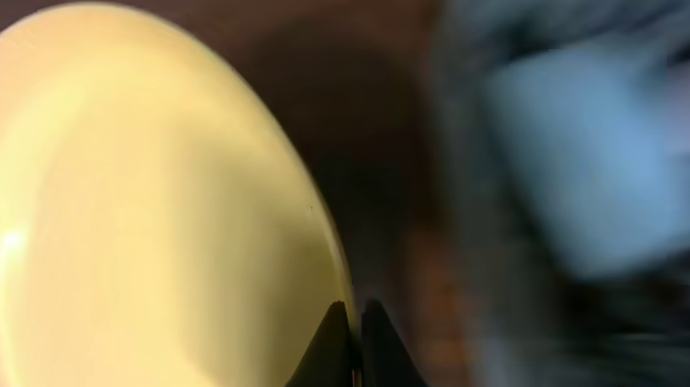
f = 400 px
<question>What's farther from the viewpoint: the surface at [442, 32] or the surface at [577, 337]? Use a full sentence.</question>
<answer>In terms of distance to the camera, between the surface at [442, 32] and the surface at [577, 337] the larger belongs to the surface at [442, 32].</answer>
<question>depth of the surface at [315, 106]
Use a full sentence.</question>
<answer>The photo places the surface at [315, 106] at a depth of 28.9 centimeters.</answer>
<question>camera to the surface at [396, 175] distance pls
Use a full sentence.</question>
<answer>The surface at [396, 175] has a depth from the camera of 27.2 centimeters.</answer>
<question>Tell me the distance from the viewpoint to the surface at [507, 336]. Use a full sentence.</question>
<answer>In this image, the depth of the surface at [507, 336] is roughly 23.8 centimeters.</answer>
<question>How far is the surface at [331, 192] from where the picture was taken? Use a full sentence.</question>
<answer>The range from the camera to the surface at [331, 192] is 27.1 centimeters.</answer>
